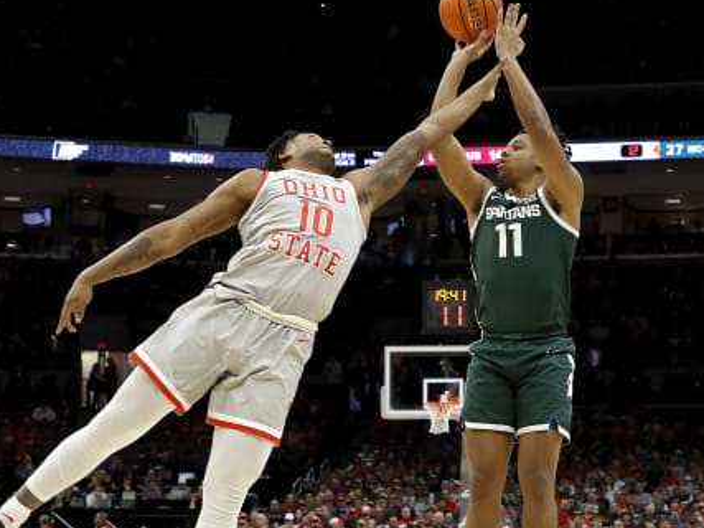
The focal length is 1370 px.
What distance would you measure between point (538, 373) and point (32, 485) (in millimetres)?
2350

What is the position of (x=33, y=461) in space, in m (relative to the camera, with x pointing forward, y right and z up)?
(27.56, -6.48, -4.01)

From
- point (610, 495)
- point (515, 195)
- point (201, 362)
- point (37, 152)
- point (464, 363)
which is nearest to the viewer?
point (201, 362)

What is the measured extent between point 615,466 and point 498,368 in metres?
20.5

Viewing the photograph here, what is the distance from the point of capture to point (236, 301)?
5460 mm

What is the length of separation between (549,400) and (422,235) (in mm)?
29507

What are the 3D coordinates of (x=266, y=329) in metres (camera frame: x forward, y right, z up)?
(5.45, -0.34, -0.26)

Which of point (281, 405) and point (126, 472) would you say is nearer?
point (281, 405)

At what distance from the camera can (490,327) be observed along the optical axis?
647cm

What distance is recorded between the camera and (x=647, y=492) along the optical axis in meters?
25.0

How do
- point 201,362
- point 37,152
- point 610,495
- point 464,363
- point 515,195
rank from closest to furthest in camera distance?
point 201,362
point 515,195
point 464,363
point 610,495
point 37,152

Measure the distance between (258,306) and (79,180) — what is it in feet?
101

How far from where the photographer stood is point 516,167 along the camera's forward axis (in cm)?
658

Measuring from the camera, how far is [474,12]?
7.03 m

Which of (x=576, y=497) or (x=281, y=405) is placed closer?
(x=281, y=405)

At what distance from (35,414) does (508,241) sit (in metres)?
25.2

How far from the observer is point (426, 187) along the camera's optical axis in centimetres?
3505

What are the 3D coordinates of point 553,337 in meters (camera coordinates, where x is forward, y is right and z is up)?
(6.37, 0.93, -0.34)

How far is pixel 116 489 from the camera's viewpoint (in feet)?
83.0

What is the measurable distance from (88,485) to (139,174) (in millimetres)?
11299

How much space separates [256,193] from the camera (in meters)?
5.66

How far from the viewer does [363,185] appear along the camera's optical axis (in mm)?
5970

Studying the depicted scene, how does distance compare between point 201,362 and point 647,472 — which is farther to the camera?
point 647,472
